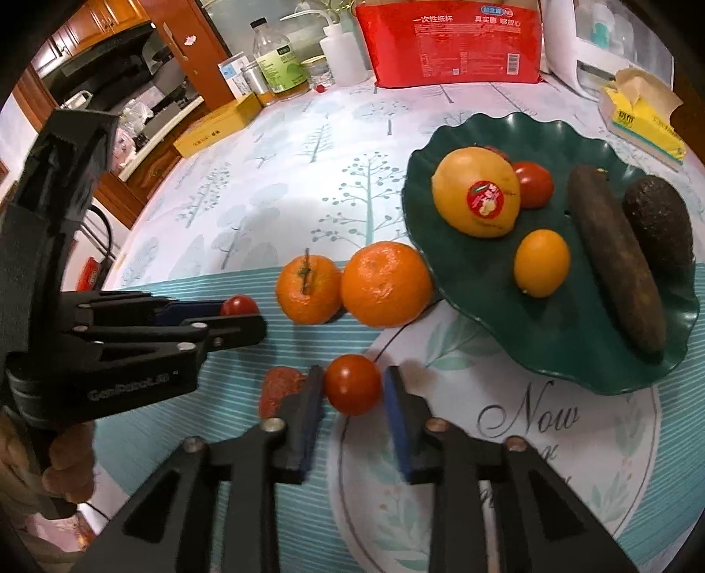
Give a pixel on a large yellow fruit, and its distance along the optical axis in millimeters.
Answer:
(476, 198), 119 millimeters

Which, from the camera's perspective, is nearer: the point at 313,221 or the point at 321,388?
the point at 321,388

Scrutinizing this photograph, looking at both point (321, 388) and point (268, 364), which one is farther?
point (268, 364)

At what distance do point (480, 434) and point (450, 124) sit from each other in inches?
11.16

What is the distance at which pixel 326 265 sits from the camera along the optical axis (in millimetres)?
144

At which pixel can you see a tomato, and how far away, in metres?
(533,184), 0.130 metres

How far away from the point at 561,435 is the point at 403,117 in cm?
32.9

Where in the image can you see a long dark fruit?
[617, 260]

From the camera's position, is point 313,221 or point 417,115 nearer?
point 313,221

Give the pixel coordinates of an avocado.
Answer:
(658, 225)

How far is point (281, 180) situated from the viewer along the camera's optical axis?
0.25 m

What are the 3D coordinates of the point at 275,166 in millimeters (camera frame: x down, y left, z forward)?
(-156, 89, 270)

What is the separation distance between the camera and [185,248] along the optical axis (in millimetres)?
252

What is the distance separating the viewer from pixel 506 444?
6.5 cm

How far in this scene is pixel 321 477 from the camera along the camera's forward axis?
0.12 meters

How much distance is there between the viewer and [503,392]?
0.375ft

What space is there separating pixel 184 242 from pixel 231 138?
0.27 m

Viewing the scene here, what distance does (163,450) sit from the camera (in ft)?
0.49

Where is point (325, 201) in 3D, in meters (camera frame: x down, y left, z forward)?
(-0.085, 0.023, 0.213)

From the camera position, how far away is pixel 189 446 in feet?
0.20

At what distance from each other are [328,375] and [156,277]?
260 millimetres

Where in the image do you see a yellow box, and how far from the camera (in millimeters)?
(216, 128), 389 millimeters

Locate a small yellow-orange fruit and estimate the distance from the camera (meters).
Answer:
(540, 263), 0.107 meters
